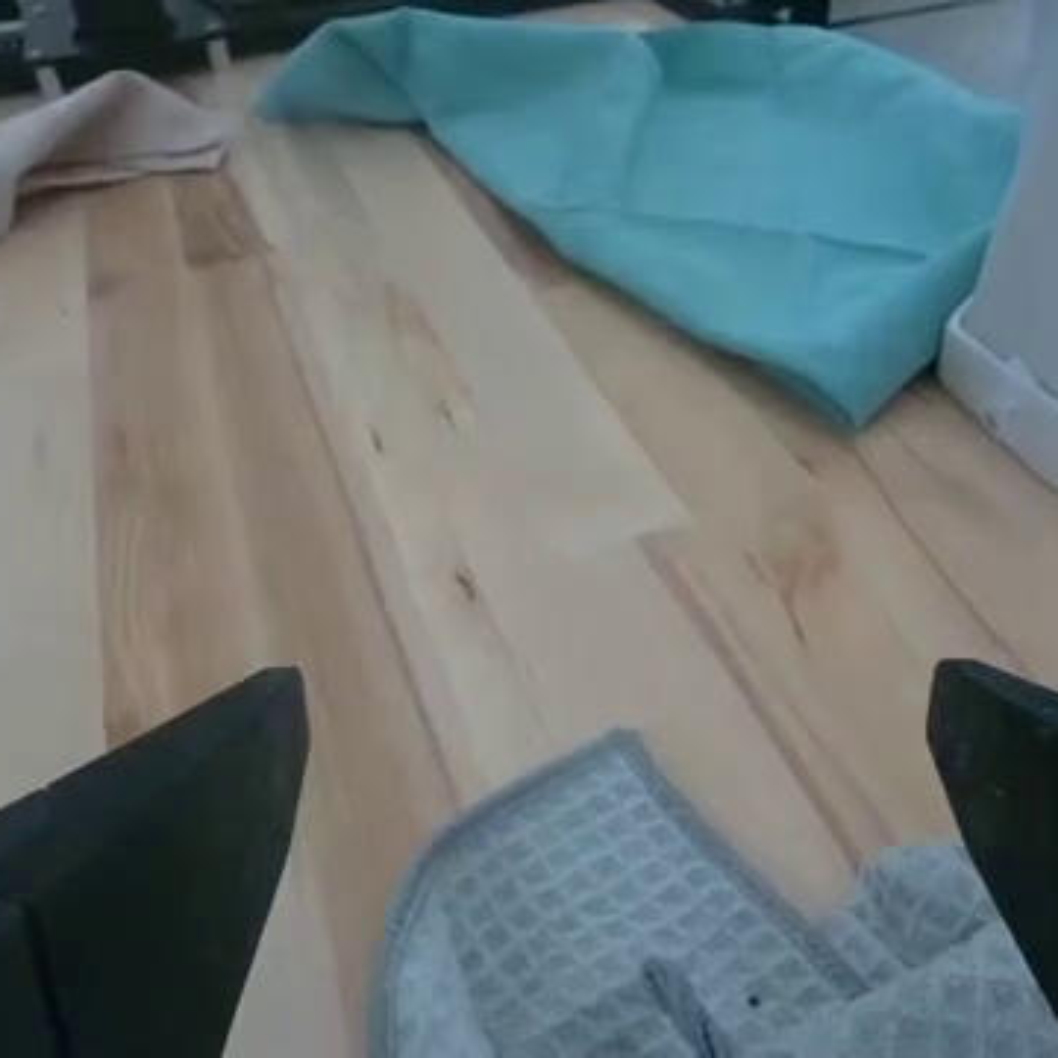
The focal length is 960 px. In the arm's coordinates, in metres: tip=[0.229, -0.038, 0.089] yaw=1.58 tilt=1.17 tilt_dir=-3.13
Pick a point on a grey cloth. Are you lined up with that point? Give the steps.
Grey cloth: at (612, 912)
Spot straight below the gripper: (593, 1008)
Offset right in the picture ≈ 0.004 m
Offset up in the picture ≈ 0.020 m
Picture right, in the arm's axes = (cos(yaw), sin(yaw)) = (cos(1.58), sin(1.58)) = (-0.009, 1.000)
Picture up, in the arm's axes = (-sin(yaw), cos(yaw)) = (-1.000, -0.009)
Move = offset right × picture right + offset up × picture up = 0.004 × (-0.009, 1.000) + 0.020 × (-1.000, -0.009) = (-0.020, 0.004) m
New position = tip + move = (0.229, -0.038) + (-0.020, 0.004) = (0.209, -0.034) m
Distance to move = √((-0.020)² + 0.004²) = 0.02040 m
Lined up (within 0.02 m)? 0.02040 ≥ 0.02, so no
